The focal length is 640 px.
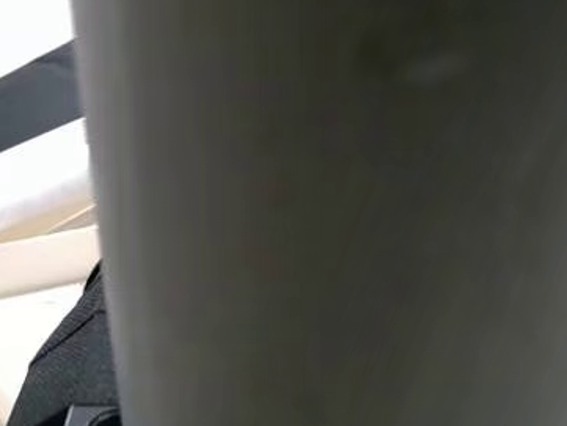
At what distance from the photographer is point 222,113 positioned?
53 millimetres

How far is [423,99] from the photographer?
0.170 feet

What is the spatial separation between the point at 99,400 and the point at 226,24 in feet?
0.15

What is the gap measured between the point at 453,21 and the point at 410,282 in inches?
0.88

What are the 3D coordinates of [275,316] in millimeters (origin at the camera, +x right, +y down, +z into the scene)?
(-1, 9, 59)

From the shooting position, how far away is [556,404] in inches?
2.57

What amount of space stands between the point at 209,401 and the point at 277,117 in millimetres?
31

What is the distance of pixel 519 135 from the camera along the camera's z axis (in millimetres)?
53

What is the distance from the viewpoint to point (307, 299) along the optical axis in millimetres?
58

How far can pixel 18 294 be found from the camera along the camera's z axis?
1.149ft

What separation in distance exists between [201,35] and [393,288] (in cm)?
2.7

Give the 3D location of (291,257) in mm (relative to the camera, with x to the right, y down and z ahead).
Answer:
(1, 4, 56)

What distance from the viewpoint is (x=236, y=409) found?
6.6 centimetres

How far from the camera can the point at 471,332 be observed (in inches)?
2.33

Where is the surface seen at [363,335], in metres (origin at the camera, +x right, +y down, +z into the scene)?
(0.007, 0.011, 0.059)

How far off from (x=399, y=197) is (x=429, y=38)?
0.043ft

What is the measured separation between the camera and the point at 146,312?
0.07 meters

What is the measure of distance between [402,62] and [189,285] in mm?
28
